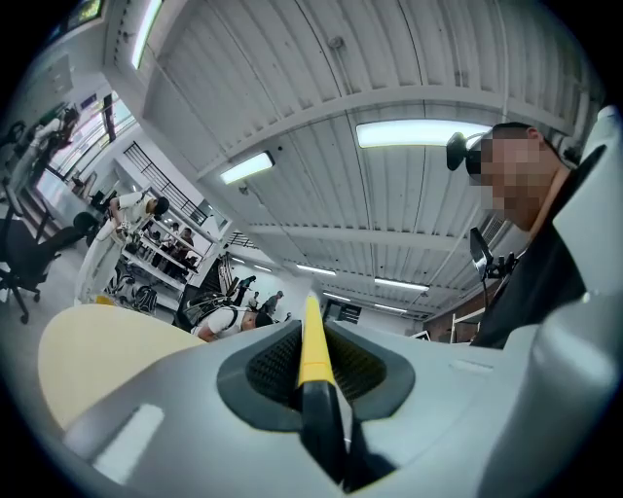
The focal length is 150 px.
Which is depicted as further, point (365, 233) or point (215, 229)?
point (215, 229)

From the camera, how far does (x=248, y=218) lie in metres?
3.81

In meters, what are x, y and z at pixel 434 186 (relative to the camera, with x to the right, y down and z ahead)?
(1.430, -0.722, 1.331)

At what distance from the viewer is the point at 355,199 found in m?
2.02

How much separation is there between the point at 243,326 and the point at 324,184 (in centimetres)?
197.3

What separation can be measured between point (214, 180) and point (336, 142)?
2854 millimetres

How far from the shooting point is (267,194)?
2.68 metres

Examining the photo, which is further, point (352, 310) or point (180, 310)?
point (352, 310)

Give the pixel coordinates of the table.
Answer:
[97, 350]

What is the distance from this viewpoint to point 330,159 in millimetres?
1625

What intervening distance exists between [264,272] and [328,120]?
6401 mm

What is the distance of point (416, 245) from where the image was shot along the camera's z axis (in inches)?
79.34

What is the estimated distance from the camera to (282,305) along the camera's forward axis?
5544 mm

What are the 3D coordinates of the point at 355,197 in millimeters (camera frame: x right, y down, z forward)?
(642, -728, 2000)

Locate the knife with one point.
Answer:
(313, 345)

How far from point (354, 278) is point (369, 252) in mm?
1588

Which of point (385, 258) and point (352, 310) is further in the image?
point (352, 310)

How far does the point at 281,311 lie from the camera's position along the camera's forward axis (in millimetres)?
5420

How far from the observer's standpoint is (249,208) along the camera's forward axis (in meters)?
3.38
